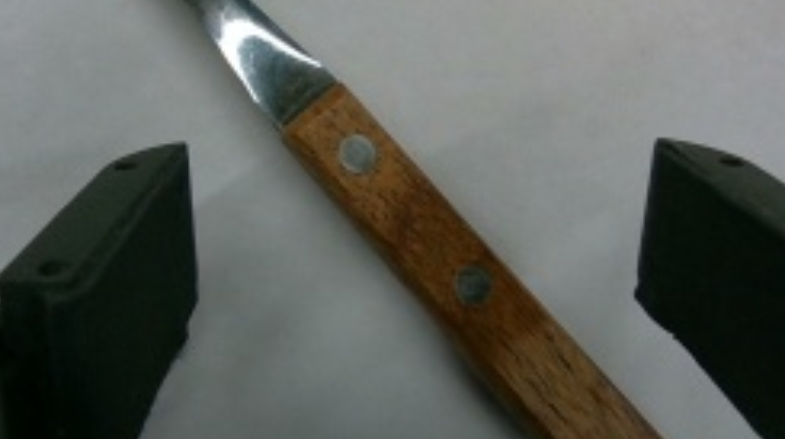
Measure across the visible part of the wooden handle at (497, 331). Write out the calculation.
Physical span ~ 1.4 cm
Opposite edges: (469, 357), (533, 299)
Apparent span = sqrt((533 - 469)**2 + (357 - 299)**2) = 86 px
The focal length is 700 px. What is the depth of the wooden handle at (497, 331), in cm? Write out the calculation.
Depth = focal length * physical span / apparent span = 700 * 1.4 / 86 = 11.4 cm
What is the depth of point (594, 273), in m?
0.120
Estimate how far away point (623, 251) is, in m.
0.121
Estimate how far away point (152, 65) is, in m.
0.117
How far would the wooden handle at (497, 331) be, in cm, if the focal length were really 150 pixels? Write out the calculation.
Depth = focal length * physical span / apparent span = 150 * 1.4 / 86 = 2.4 cm
